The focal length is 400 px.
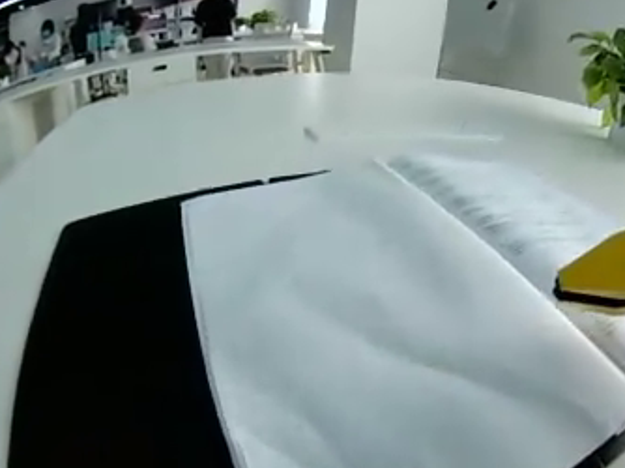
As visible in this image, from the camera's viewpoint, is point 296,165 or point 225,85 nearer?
point 296,165

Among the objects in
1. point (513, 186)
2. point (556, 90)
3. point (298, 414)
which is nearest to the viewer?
point (298, 414)

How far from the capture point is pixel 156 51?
248.0cm

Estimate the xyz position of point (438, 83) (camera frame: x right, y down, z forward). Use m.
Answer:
(0.327, -0.426, 0.994)

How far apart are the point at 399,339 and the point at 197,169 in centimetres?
28.8

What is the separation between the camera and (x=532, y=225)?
27.1 cm

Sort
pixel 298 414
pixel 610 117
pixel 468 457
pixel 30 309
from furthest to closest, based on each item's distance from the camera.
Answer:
1. pixel 610 117
2. pixel 30 309
3. pixel 298 414
4. pixel 468 457

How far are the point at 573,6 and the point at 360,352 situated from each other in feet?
10.274

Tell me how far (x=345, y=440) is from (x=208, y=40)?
4.625 m

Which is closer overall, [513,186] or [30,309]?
[30,309]

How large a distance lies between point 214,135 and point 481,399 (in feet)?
1.459

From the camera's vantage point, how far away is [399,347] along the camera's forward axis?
0.175 metres

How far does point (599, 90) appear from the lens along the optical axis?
2.214 feet

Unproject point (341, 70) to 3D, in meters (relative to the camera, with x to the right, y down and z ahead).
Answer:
(0.180, -1.239, 2.791)

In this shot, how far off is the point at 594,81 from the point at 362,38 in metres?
2.168

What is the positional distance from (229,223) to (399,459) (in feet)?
0.663

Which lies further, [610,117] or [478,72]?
[478,72]

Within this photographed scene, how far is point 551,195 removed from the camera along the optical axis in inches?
13.44

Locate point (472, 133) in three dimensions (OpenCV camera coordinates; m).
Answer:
(0.227, -0.155, 0.536)

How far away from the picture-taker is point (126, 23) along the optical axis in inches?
145.18

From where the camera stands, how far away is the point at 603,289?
0.129 meters

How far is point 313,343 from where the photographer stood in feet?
0.591

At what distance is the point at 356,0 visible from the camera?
2.414 metres
